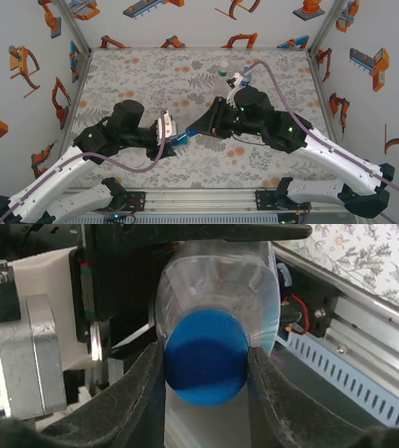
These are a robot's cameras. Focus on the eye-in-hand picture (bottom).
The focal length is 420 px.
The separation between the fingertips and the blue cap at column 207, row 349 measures 0.4 in.
